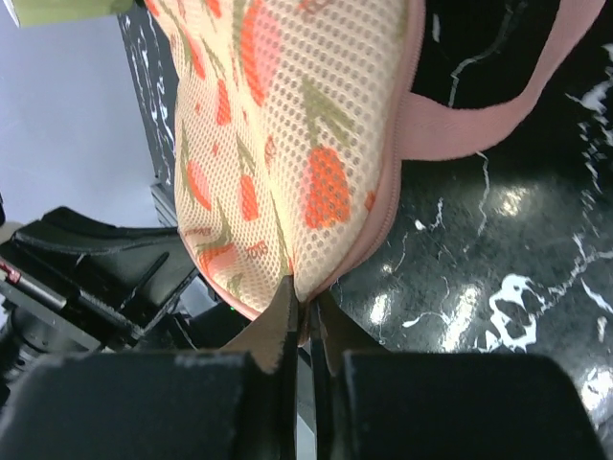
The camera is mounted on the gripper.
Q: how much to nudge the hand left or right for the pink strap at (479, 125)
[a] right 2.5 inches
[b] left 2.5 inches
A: a
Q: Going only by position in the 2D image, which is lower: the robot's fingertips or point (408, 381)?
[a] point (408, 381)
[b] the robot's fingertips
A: a
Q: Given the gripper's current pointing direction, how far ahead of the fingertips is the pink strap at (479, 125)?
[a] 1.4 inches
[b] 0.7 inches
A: a
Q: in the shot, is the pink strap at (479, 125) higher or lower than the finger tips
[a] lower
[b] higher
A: b
